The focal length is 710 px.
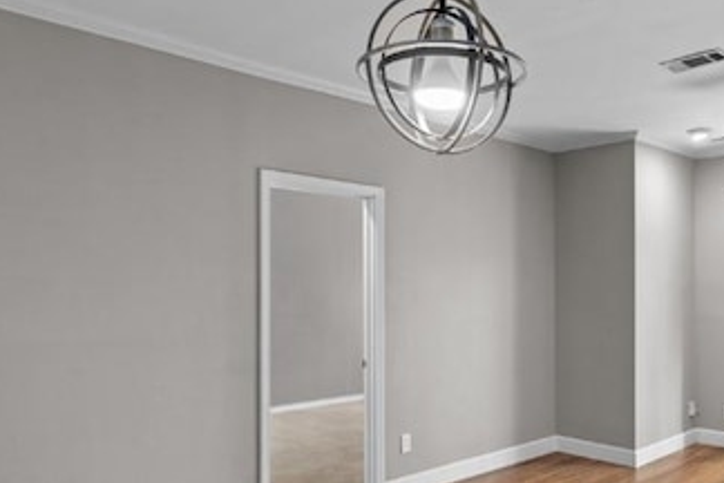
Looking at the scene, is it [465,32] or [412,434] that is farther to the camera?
[412,434]

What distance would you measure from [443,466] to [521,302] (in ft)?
4.76

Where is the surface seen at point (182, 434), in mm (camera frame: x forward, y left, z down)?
(3761, 885, 990)

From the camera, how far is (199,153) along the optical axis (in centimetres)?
392

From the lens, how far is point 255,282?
160 inches

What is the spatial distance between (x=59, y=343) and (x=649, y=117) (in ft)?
12.6

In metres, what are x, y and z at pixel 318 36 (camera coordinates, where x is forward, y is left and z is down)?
(3.63, 0.19, -0.99)

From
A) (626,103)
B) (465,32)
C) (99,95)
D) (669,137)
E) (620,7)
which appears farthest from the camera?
(669,137)

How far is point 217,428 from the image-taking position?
3876 millimetres

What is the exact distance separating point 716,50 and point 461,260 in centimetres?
229

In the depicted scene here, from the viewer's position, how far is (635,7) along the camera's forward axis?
3.00 meters

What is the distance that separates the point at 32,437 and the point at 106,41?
184 cm

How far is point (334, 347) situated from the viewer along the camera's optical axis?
8.56 m

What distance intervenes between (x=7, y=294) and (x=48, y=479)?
834 millimetres

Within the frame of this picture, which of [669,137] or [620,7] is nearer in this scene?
[620,7]

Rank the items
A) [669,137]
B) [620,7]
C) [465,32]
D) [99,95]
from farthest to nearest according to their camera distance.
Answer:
1. [669,137]
2. [99,95]
3. [620,7]
4. [465,32]

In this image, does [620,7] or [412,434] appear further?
[412,434]

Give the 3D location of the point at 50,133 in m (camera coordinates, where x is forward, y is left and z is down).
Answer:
(3.50, 1.35, -0.47)

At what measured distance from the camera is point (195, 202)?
3.89 meters

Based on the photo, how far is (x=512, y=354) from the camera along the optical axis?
17.8ft

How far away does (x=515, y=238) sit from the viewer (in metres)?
5.50

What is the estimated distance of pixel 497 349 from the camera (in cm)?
533

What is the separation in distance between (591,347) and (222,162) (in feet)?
10.6
